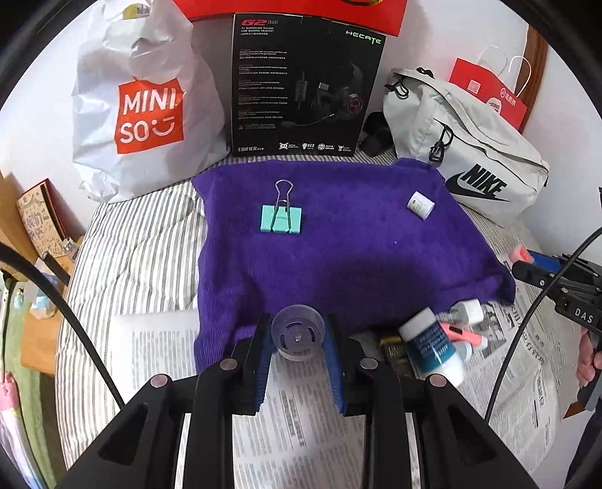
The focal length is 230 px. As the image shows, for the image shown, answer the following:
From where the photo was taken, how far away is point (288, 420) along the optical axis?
146 millimetres

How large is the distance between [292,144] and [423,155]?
217 mm

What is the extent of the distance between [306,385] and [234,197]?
0.20 metres

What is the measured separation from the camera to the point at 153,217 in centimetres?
24.9

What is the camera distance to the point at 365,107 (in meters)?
0.30

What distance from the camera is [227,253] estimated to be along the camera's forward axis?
0.20 metres

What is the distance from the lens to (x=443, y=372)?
14.6cm

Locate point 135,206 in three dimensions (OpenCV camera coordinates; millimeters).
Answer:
(-225, -76, 257)

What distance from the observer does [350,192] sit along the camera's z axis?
29.9 centimetres

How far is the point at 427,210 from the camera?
0.27 metres

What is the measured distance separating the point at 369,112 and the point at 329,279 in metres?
0.39

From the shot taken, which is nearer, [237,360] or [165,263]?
[237,360]

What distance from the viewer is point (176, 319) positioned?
17.9 centimetres

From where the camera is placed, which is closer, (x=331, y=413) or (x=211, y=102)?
(x=331, y=413)

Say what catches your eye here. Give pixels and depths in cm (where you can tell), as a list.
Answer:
- white tape roll [420, 204]: 27.4 cm
- blue label [432, 347]: 15.7 cm
- mint binder clip [281, 220]: 24.0 cm
- purple towel [338, 245]: 24.3 cm
- small clear plastic spool [297, 332]
- newspaper [320, 432]: 14.1 cm

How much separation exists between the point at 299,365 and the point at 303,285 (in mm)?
72

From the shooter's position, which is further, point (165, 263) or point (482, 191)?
point (482, 191)

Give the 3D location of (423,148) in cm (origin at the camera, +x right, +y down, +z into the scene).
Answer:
(20.4, -18.1, 30.0)
